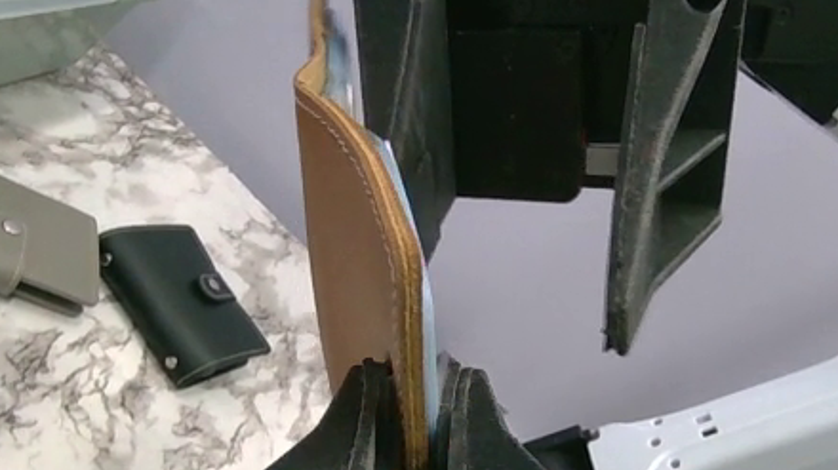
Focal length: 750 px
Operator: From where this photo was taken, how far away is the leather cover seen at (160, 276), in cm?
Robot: Roughly 45.0 centimeters.
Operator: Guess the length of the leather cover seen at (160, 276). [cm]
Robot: Somewhere around 10.7 centimeters.
